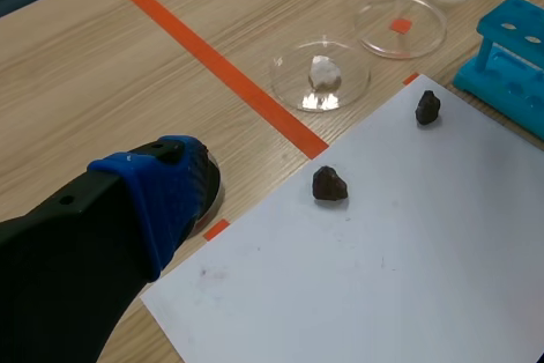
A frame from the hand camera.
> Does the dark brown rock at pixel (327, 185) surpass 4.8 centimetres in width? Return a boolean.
false
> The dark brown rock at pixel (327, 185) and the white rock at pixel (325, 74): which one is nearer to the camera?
the dark brown rock
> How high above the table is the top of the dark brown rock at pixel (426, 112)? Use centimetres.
2.4 centimetres
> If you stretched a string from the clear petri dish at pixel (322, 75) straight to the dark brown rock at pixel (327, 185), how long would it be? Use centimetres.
12.4 centimetres
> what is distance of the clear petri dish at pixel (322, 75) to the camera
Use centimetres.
41.4 centimetres
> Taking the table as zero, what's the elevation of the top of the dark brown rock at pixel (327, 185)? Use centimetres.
2.5 centimetres
